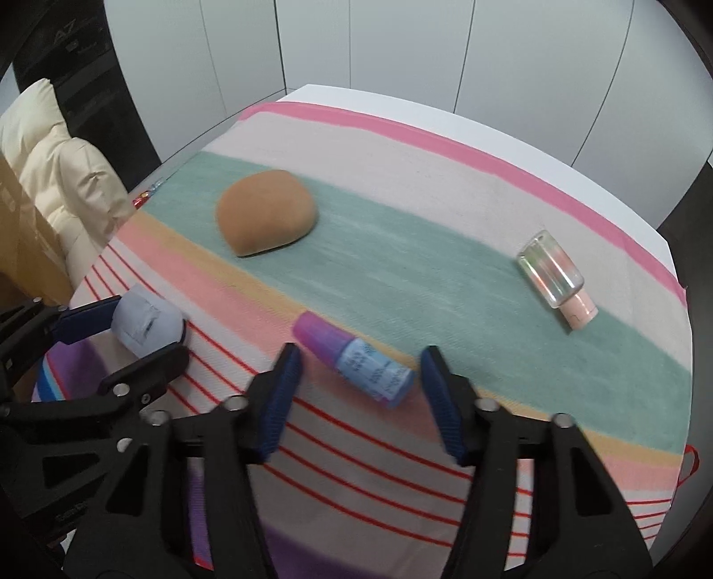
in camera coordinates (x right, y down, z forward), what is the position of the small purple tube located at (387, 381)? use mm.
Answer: (12, 39, 101)
